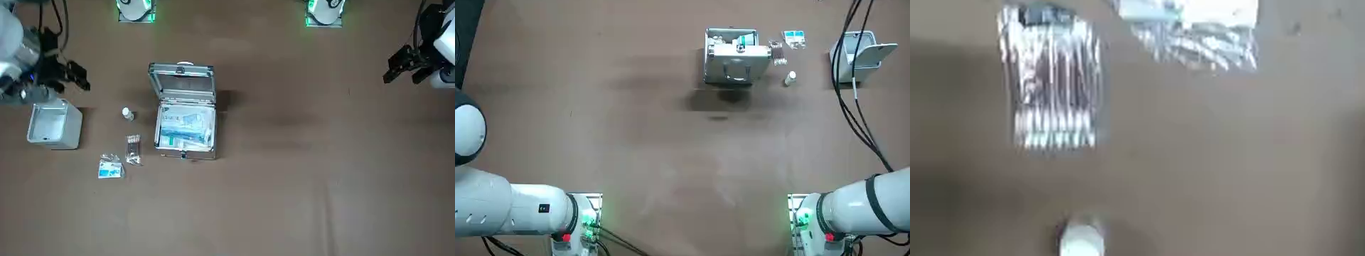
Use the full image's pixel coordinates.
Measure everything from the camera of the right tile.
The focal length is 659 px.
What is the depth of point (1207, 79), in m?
0.495
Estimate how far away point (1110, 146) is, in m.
0.508
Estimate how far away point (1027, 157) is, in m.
0.511
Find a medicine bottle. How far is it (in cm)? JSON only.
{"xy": [1080, 250], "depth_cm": 46.7}
